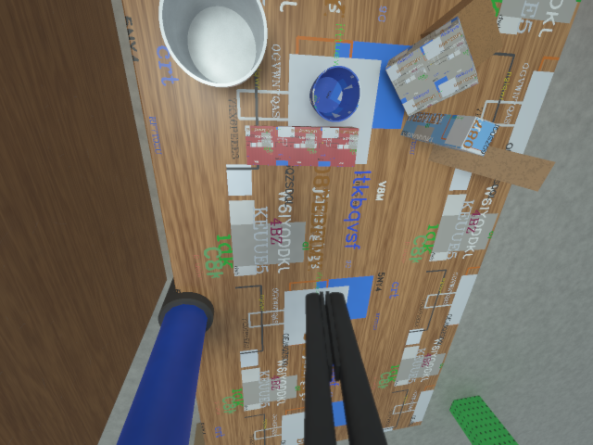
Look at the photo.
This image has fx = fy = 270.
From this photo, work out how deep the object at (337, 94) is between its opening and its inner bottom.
46 millimetres
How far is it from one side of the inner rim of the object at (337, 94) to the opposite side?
58 millimetres
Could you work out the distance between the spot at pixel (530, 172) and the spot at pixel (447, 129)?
163 millimetres
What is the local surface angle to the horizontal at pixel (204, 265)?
0 deg
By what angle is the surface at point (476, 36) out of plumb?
90 deg
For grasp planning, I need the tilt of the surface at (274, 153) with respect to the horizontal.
9 deg
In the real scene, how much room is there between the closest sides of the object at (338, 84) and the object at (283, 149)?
14 millimetres
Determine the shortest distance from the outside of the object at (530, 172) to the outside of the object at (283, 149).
136 millimetres
